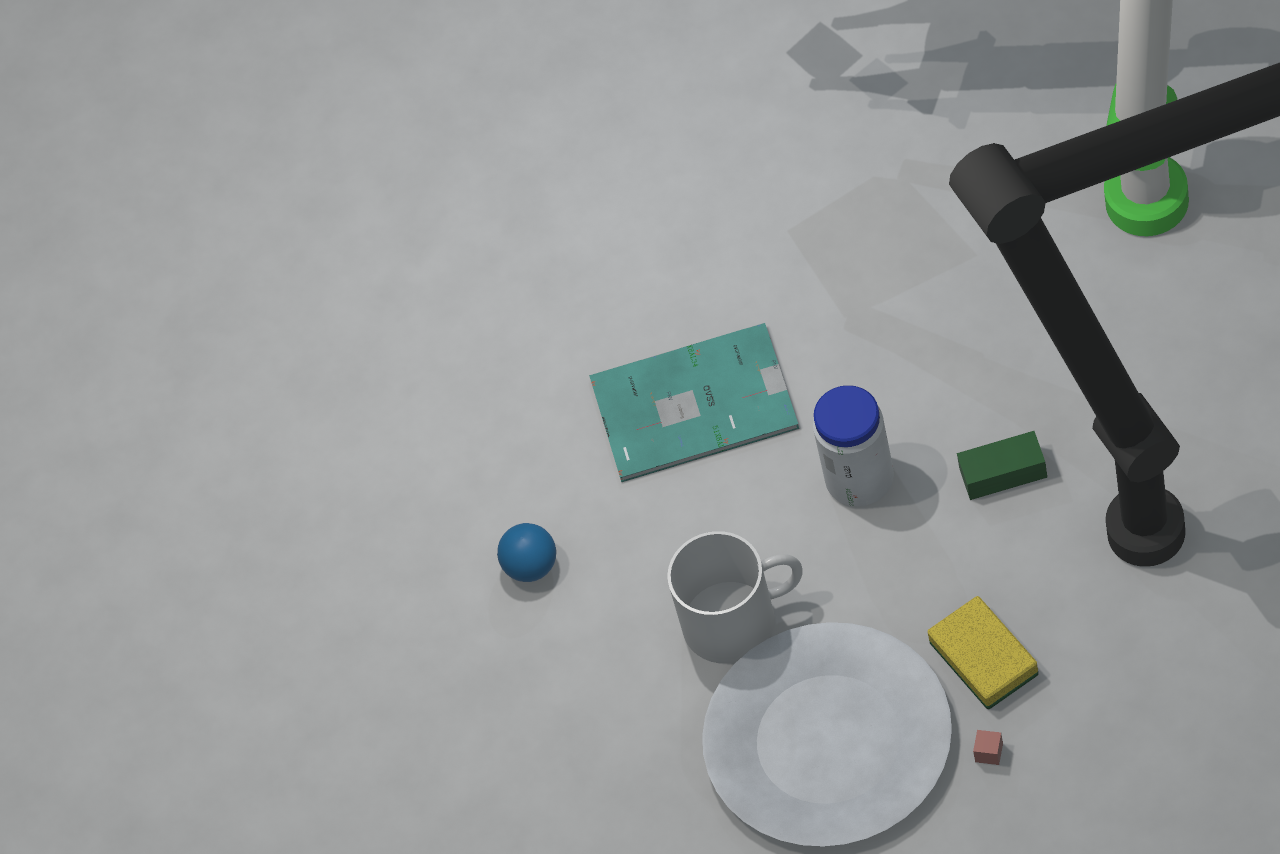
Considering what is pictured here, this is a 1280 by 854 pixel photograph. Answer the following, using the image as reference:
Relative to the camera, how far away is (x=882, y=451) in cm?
437.1

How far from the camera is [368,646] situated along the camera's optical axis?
443.2cm

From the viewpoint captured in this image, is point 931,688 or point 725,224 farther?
point 725,224

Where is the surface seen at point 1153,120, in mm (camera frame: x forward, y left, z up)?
(3832, -426, 254)

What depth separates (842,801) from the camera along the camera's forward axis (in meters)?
4.269

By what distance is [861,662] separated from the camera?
4334 millimetres

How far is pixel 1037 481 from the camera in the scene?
14.493ft

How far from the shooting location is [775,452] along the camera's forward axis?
447.7cm

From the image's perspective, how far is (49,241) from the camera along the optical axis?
15.529 feet

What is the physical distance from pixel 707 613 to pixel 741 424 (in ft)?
0.888

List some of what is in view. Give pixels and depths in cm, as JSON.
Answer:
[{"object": "jar", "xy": [853, 446], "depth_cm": 433.9}, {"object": "cube", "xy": [988, 747], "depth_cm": 425.4}]

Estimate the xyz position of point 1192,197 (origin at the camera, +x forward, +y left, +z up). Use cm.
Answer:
(455.7, -54.5, 22.6)

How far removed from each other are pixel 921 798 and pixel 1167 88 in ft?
2.414

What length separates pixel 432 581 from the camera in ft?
14.629

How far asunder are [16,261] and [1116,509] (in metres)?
1.176

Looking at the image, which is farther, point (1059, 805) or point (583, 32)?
point (583, 32)

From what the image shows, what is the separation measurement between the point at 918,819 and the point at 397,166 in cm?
92.9

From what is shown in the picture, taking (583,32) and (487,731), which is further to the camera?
(583,32)
